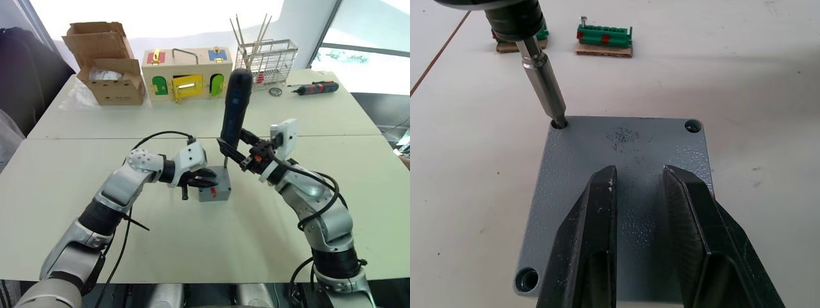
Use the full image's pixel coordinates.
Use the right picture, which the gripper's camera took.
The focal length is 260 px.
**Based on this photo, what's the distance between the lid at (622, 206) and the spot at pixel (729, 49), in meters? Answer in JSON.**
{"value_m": 0.201}

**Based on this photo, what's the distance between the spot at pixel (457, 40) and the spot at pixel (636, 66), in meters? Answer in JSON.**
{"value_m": 0.168}

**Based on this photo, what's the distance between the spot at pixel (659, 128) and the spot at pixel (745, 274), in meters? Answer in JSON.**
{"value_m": 0.070}

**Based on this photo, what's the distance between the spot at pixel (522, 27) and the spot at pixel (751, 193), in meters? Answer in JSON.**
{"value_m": 0.151}

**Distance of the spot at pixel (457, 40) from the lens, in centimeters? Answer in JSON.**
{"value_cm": 23.3}

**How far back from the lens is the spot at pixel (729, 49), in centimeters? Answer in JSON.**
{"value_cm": 22.7}

